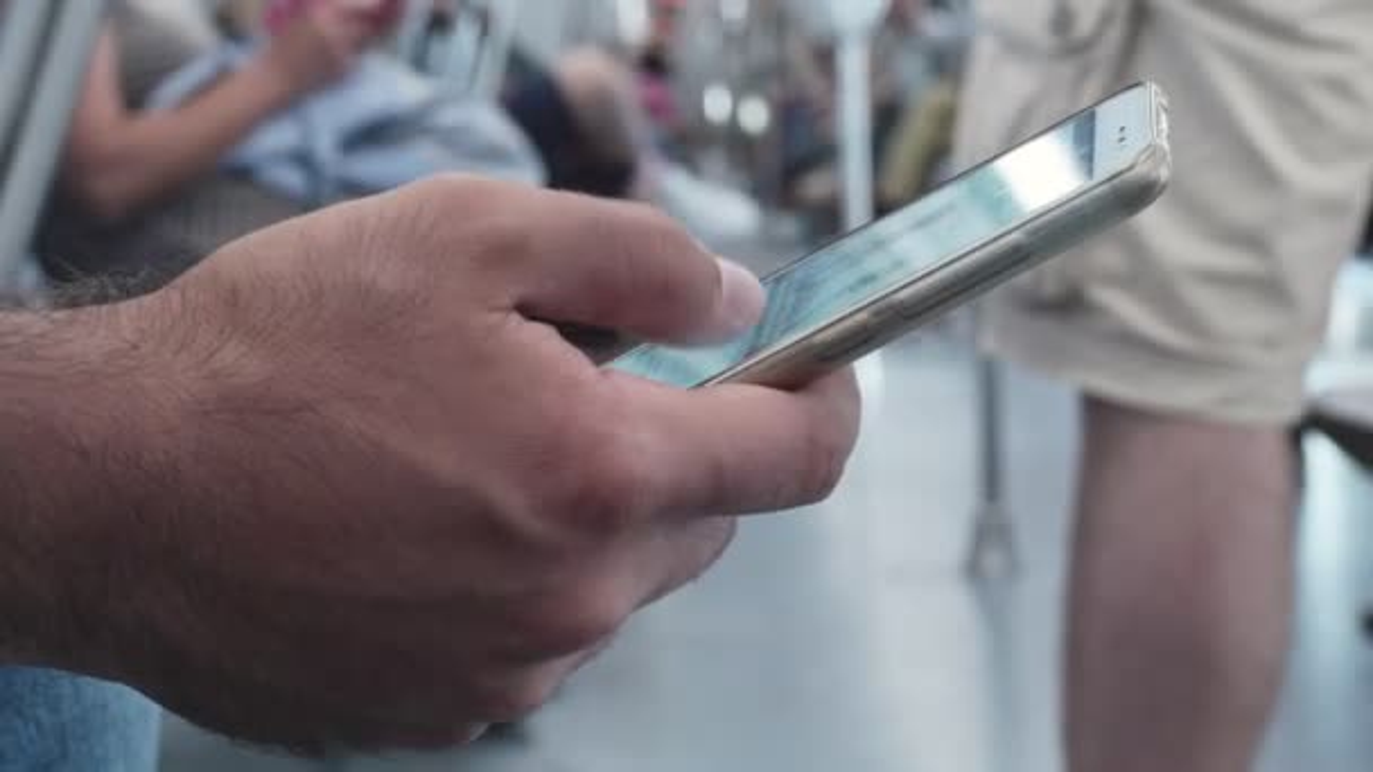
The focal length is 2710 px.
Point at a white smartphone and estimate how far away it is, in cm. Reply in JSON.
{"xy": [938, 251], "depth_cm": 48.6}
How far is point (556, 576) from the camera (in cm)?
45.0
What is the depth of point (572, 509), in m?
0.45
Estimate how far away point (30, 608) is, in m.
0.46
